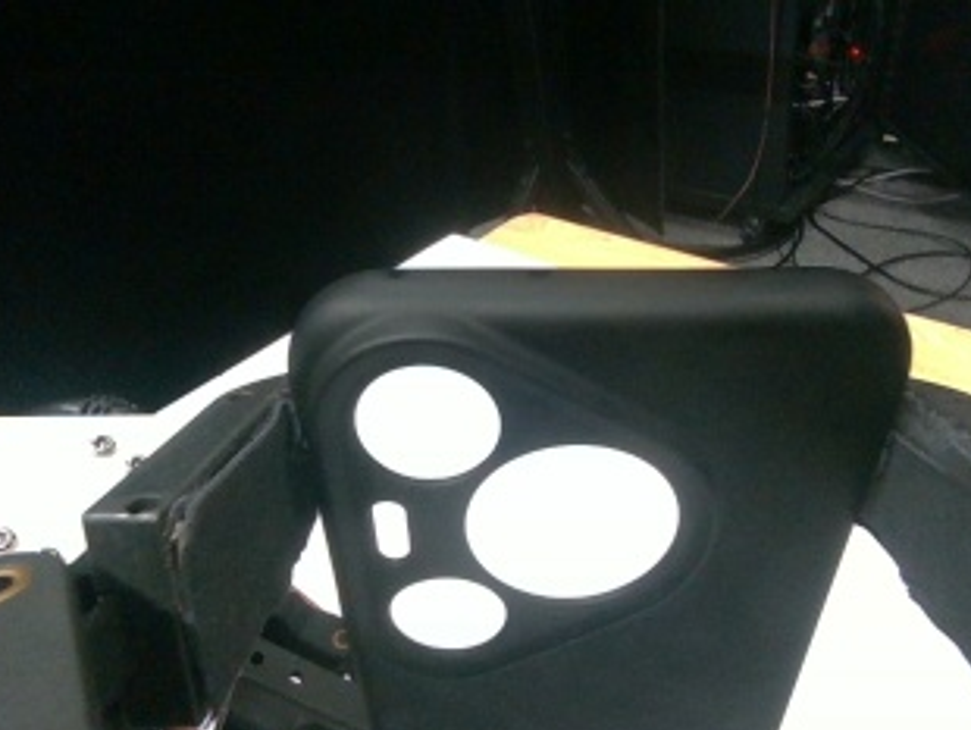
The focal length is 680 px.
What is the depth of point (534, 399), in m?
0.081
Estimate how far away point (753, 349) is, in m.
0.079
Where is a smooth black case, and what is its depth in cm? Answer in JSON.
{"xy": [725, 371], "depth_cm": 8.0}
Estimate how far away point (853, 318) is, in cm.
7.9
